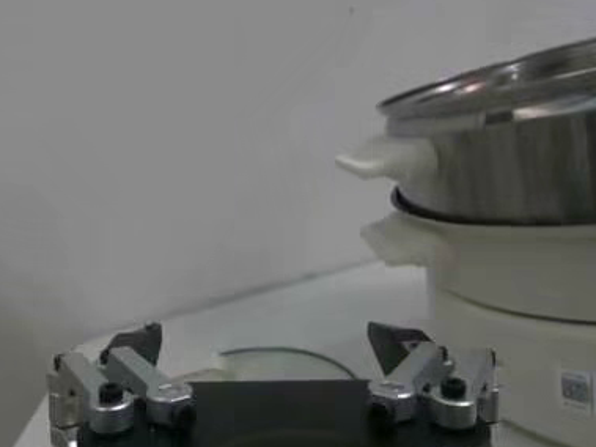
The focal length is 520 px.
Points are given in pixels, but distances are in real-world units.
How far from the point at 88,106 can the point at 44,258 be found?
216 mm

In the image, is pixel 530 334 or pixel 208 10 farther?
pixel 208 10

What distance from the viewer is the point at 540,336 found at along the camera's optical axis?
0.301 meters

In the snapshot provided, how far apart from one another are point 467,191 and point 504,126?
0.140 ft

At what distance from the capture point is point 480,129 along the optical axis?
0.932 feet

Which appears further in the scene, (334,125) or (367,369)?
(334,125)

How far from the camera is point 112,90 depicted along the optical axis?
0.634m

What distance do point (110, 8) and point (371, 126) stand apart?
360 millimetres

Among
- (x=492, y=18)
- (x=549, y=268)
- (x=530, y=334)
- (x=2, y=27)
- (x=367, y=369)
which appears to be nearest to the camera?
(x=549, y=268)

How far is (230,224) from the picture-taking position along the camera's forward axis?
27.10 inches

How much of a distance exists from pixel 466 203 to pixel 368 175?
58mm

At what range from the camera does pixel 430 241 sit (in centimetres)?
33.3

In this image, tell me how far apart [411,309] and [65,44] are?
51.5cm

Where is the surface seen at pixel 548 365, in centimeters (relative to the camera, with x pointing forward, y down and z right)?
(30.3, 7.8, 13.5)

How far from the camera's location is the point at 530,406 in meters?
0.318

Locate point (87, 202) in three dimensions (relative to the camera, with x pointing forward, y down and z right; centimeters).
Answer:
(66.1, -2.8, -28.0)

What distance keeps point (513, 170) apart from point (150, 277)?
52.7cm

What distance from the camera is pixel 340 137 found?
2.231ft

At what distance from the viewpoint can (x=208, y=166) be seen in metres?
0.669

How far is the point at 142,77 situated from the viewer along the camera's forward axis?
63.5cm

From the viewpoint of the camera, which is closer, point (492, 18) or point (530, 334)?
point (530, 334)

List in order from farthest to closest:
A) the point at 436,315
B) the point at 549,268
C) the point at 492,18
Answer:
the point at 492,18 → the point at 436,315 → the point at 549,268

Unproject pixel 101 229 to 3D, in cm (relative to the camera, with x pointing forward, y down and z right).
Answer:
(67.0, 0.8, -26.4)
